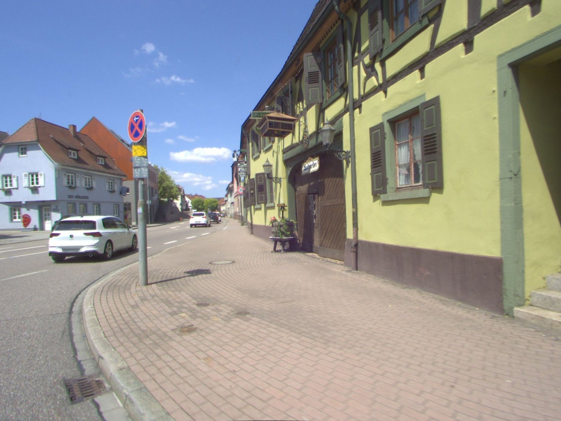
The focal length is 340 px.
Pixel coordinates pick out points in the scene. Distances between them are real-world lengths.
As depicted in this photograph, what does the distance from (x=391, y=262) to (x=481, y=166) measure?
256cm

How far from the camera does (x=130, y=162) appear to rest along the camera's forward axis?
155 ft

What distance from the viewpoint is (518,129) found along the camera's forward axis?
4456 mm

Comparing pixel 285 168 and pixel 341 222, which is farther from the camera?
pixel 285 168

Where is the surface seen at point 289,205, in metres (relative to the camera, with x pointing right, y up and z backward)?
(0.32, 0.19, -13.16)

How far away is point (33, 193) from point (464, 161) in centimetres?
3554

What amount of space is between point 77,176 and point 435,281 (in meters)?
35.0

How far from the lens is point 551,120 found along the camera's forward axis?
4656 mm

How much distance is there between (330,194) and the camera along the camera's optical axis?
33.9 ft

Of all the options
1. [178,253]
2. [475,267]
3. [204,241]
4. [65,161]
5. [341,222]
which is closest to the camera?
[475,267]

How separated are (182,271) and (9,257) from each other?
25.8 feet

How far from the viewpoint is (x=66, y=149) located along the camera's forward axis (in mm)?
32543

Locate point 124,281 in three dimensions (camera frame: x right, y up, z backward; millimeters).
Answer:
(-3313, -1458, -7188)

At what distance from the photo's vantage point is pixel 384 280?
695cm

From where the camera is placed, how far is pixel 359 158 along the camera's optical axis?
7.95 m

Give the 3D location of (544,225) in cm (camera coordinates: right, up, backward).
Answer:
(342, -19, -460)

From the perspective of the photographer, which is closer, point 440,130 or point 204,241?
point 440,130

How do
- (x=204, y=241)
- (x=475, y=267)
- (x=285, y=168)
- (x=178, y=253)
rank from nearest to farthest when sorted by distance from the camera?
(x=475, y=267) → (x=178, y=253) → (x=285, y=168) → (x=204, y=241)

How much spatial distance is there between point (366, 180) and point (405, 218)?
62.2 inches

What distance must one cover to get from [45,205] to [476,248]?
35.6 meters

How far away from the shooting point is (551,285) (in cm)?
452

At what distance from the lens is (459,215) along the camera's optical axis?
5.27 m

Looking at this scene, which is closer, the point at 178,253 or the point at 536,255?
the point at 536,255
